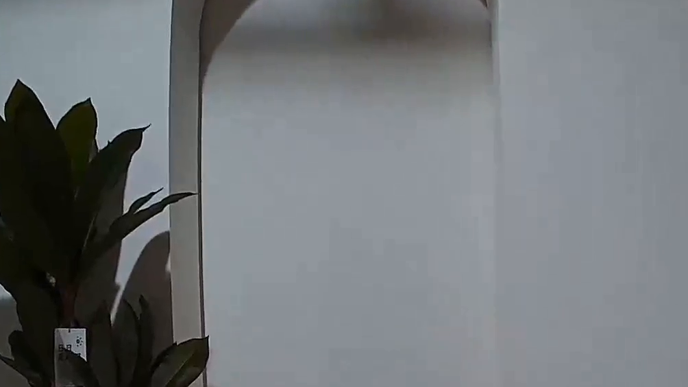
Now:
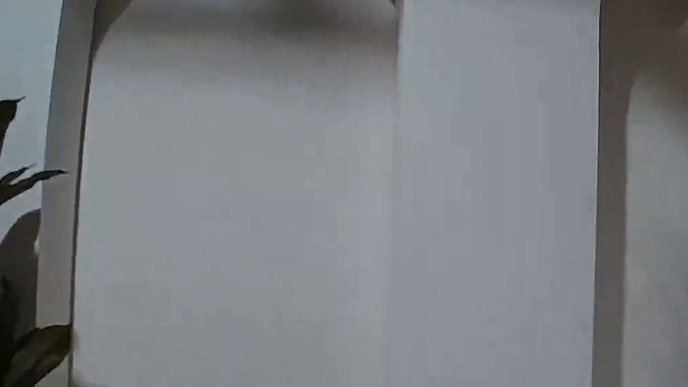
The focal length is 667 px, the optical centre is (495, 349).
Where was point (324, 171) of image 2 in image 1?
[429, 174]
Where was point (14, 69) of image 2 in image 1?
[129, 100]
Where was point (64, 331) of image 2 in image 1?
[200, 344]
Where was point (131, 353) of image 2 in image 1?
[260, 361]
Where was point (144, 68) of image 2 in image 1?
[251, 89]
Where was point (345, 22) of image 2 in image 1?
[436, 28]
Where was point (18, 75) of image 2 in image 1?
[133, 105]
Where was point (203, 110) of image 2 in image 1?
[311, 125]
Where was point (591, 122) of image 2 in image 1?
out of view
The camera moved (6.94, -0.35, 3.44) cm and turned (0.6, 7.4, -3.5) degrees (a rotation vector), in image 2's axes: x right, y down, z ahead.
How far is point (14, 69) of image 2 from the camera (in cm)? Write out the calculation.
Same point in image 1: (129, 100)
Lens distortion: too large to triangulate
Depth by eye ~ 136.1 cm
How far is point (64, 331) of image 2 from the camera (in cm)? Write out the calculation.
Same point in image 1: (200, 344)
Lens distortion: too large to triangulate
Depth by eye ~ 132.4 cm
